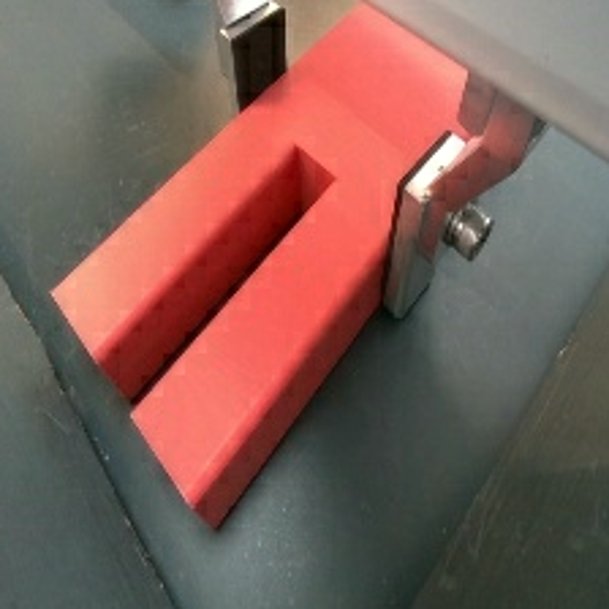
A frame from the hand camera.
> Judge whether pixel (x=267, y=44) lies more than 0.3 metres away from the camera. Yes or no?
no
> Judge whether pixel (x=169, y=536) lies more than 0.06 metres away from the camera. Yes or no?
yes
> Judge whether pixel (x=178, y=545) lies more than 0.05 metres away from the camera. Yes or no?
yes
